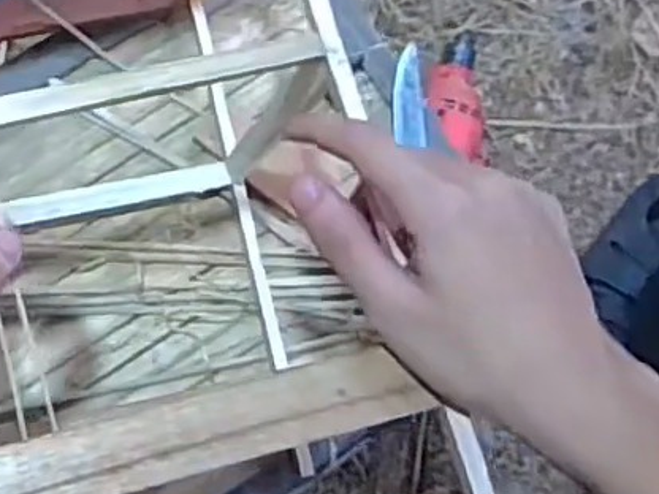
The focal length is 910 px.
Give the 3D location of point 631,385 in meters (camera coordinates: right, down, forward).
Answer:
(0.106, 0.051, 0.381)

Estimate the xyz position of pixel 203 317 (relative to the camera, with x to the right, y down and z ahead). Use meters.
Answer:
(-0.085, 0.046, 0.598)

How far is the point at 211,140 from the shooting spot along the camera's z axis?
0.619 metres

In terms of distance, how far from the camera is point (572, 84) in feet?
3.594

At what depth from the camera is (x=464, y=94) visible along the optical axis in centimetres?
104.0

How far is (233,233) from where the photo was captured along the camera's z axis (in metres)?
0.607

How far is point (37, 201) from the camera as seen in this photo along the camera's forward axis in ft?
1.843

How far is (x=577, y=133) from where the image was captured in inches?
42.64

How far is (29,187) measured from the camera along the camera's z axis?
588 millimetres

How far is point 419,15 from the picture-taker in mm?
1059

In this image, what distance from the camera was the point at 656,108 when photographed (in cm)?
110.1

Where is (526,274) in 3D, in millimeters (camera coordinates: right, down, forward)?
(69, 10, 373)
